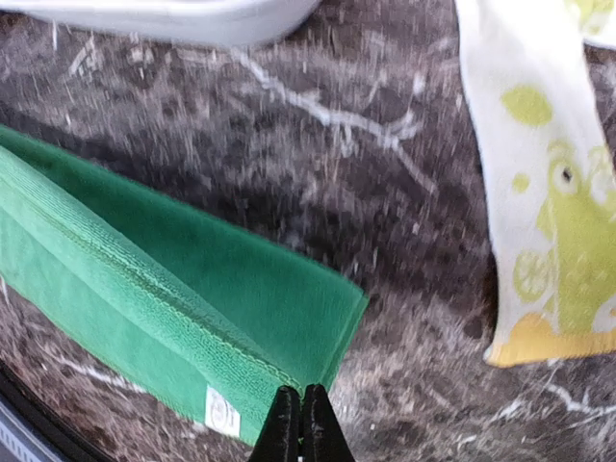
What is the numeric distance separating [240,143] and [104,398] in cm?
23.0

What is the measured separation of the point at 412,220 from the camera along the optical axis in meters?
0.199

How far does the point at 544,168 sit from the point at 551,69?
0.240 feet

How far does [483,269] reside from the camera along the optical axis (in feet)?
0.632

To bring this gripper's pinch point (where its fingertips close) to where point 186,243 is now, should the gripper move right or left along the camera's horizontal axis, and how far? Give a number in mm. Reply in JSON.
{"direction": "left", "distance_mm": 74}

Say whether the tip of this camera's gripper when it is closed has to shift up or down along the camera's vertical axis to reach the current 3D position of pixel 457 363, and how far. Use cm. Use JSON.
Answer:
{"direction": "down", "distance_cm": 3.6}

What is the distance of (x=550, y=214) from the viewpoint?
0.185m

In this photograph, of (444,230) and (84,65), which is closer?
(444,230)

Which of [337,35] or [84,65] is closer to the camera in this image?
[337,35]

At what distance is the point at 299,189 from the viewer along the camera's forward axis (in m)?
0.207

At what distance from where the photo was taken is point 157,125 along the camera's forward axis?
8.63 inches

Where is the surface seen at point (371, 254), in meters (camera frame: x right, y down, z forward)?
(0.045, 0.014, 0.201)

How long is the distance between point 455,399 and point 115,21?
0.355 m

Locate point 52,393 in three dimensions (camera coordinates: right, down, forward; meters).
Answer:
(-0.228, 0.149, 0.220)

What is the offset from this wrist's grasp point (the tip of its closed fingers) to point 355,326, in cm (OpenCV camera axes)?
(3.5, 0.7, 10.4)

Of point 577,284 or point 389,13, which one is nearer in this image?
point 577,284

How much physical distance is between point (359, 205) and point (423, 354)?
0.106 m

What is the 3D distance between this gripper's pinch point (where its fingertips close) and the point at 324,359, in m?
0.104

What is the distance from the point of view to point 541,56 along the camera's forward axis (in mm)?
167

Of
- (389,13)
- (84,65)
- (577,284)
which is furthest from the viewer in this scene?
(84,65)

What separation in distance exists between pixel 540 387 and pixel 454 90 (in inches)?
8.96

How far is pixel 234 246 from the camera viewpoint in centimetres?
20.4

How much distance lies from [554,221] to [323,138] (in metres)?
0.174

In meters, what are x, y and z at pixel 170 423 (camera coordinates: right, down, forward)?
(-0.097, 0.145, 0.208)

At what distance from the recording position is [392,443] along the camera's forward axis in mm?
192

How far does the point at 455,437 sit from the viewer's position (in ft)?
0.615

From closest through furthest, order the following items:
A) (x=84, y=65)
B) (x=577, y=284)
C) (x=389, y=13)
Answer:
1. (x=577, y=284)
2. (x=389, y=13)
3. (x=84, y=65)
